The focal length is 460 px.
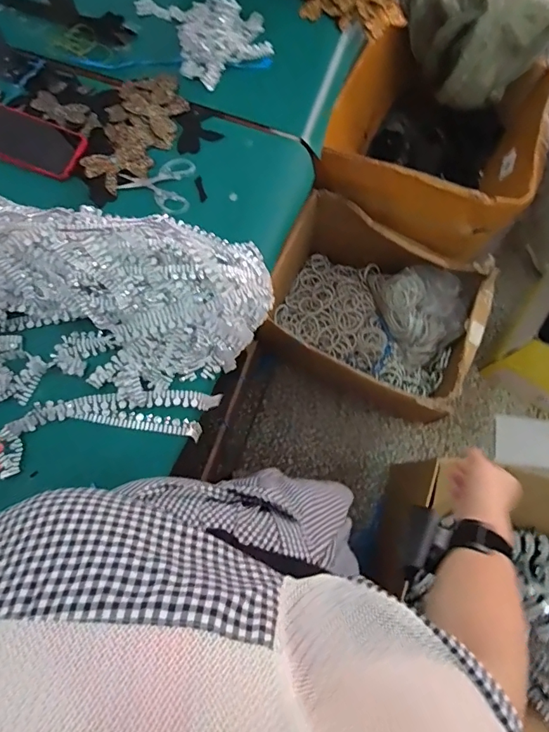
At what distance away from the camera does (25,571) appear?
23.1 cm

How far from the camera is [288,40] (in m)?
0.772

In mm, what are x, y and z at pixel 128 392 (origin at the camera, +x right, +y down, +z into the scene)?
(-190, 33, 607)

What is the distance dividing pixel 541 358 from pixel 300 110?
0.811 metres

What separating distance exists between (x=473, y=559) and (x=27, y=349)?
587 mm

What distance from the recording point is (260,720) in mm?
172

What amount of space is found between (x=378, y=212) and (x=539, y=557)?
2.915 ft

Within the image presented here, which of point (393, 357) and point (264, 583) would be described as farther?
point (393, 357)

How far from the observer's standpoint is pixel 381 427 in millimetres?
1330

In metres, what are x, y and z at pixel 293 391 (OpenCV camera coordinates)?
(0.060, 0.073, 1.364)

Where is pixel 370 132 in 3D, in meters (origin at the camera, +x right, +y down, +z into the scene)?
(0.278, -0.675, 1.284)

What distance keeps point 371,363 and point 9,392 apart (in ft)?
2.908

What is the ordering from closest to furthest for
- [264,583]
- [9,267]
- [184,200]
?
[264,583] → [9,267] → [184,200]

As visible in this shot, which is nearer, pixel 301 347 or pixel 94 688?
pixel 94 688

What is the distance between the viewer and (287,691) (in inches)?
7.40

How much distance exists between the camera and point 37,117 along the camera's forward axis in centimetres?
72.2

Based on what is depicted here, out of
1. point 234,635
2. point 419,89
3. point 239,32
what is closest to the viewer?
point 234,635

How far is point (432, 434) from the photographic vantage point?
4.263 feet

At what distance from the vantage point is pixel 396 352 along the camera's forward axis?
1.258 meters

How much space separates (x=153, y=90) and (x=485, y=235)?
0.836 metres

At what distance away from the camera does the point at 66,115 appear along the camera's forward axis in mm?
725

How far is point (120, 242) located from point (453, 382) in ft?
2.486

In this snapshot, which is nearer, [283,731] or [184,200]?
[283,731]
